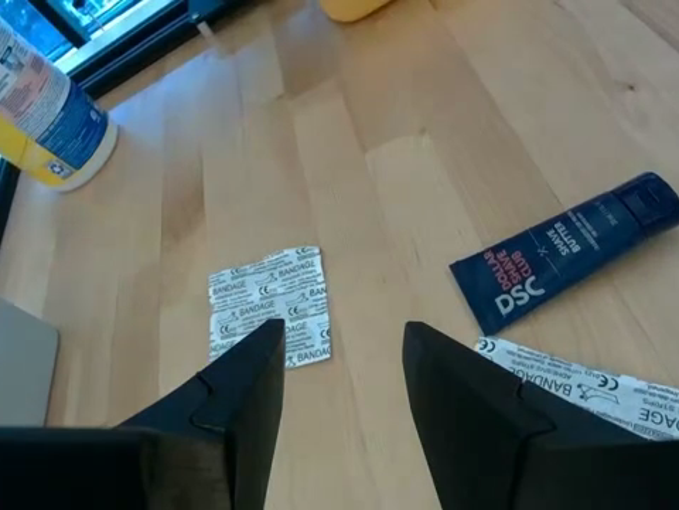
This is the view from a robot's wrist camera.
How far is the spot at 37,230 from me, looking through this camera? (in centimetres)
47.8 centimetres
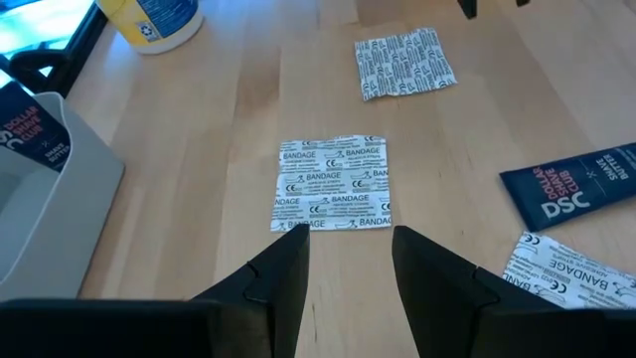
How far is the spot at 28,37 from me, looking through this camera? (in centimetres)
46.8 centimetres
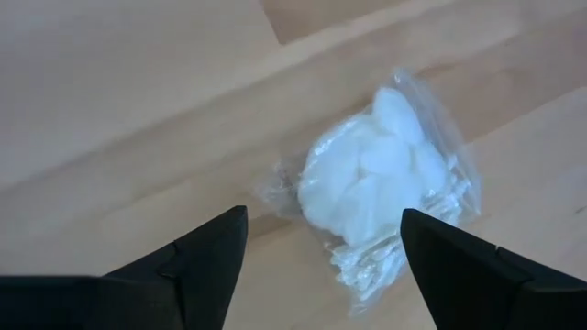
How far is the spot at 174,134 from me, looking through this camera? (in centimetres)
14.8 centimetres
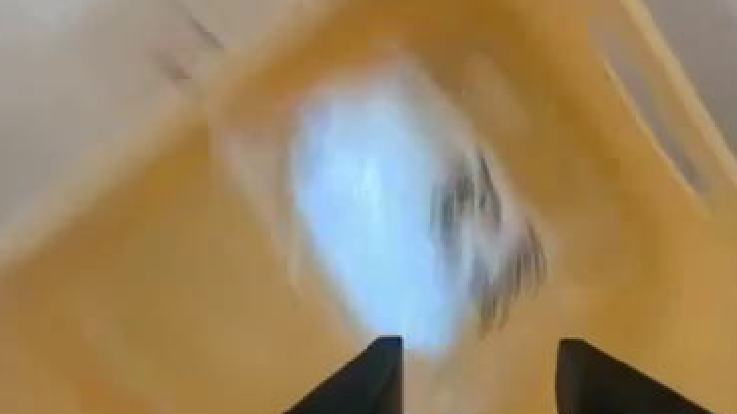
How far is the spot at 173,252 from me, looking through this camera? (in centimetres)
22.2 centimetres
